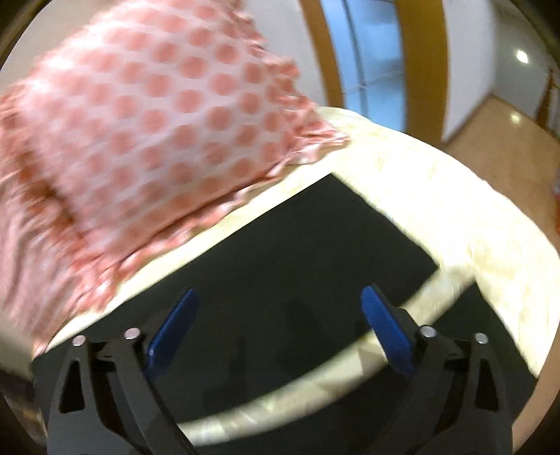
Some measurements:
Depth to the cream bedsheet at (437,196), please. Somewhere near 203 millimeters.
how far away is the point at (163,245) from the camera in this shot Somewhere near 274 millimeters.
